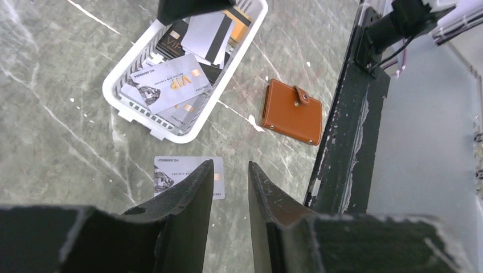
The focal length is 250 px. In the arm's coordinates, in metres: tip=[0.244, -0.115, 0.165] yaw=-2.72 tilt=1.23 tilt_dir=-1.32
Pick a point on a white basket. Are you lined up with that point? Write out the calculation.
White basket: at (133, 112)
Spot straight below the gripper: (176, 189)
Gap right in the picture ≈ -0.058 m
Gap up in the picture ≈ 0.069 m
Picture right, in the arm's axes = (cos(yaw), sin(yaw)) = (cos(-2.72), sin(-2.72)) = (-0.912, -0.409)
Picture up, in the arm's axes = (-sin(yaw), cos(yaw)) = (0.409, -0.912)
Move = gap right * picture right + gap up * picture up = -0.058 * (-0.912, -0.409) + 0.069 * (0.409, -0.912) = (0.081, -0.039) m
Goal = tip + move = (0.244, -0.115) + (0.081, -0.039) = (0.325, -0.154) m
Length of the move = sqrt(0.081^2 + (-0.039)^2) = 0.090 m
Lined up (within 0.02 m)? 0.090 >= 0.02, so no
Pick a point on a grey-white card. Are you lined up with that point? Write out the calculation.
Grey-white card: at (173, 167)
Spot straight below the gripper: (176, 189)
Gap right in the picture ≈ -0.006 m
Gap up in the picture ≈ 0.026 m
Picture right, in the arm's axes = (cos(yaw), sin(yaw)) = (cos(-2.72), sin(-2.72)) = (-0.912, -0.409)
Picture up, in the arm's axes = (-sin(yaw), cos(yaw)) = (0.409, -0.912)
Move = gap right * picture right + gap up * picture up = -0.006 * (-0.912, -0.409) + 0.026 * (0.409, -0.912) = (0.016, -0.021) m
Goal = tip + move = (0.244, -0.115) + (0.016, -0.021) = (0.260, -0.136) m
Length of the move = sqrt(0.016^2 + (-0.021)^2) = 0.026 m
Lined up (within 0.02 m)? 0.026 >= 0.02, so no
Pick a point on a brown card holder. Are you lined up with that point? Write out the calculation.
Brown card holder: at (292, 110)
Spot straight below the gripper: (176, 189)
Gap right in the picture ≈ 0.166 m
Gap up in the picture ≈ 0.130 m
Picture right, in the arm's axes = (cos(yaw), sin(yaw)) = (cos(-2.72), sin(-2.72)) = (-0.912, -0.409)
Picture up, in the arm's axes = (-sin(yaw), cos(yaw)) = (0.409, -0.912)
Move = gap right * picture right + gap up * picture up = 0.166 * (-0.912, -0.409) + 0.130 * (0.409, -0.912) = (-0.098, -0.186) m
Goal = tip + move = (0.244, -0.115) + (-0.098, -0.186) = (0.146, -0.301) m
Length of the move = sqrt((-0.098)^2 + (-0.186)^2) = 0.210 m
Lined up (within 0.02 m)? 0.210 >= 0.02, so no
